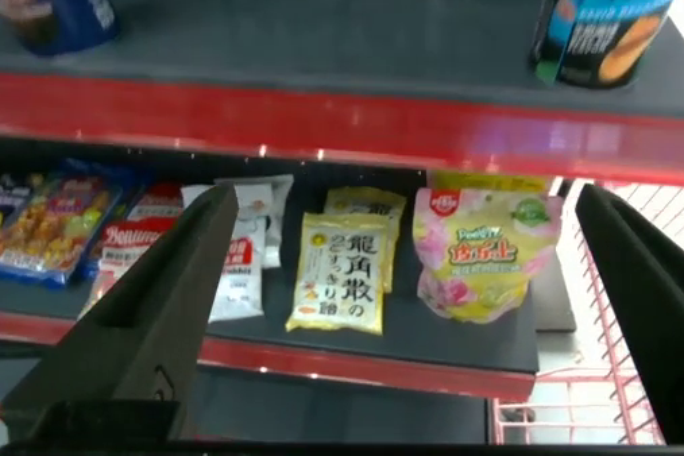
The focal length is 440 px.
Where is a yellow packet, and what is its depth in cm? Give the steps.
Pixel: (343, 239)
Endpoints: (299, 270), (382, 275)
Apparent span = √((382 − 299)² + (275 − 270)²) = 83 px
Actual span ≈ 12.3 cm
Distance = focal length × actual span ÷ apparent span = 440 × 12.3 ÷ 83 = 65.2 cm
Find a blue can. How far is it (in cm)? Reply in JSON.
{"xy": [53, 4], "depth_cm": 26.6}
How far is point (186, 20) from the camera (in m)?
0.32
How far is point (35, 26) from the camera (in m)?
0.27
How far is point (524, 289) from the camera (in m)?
0.61
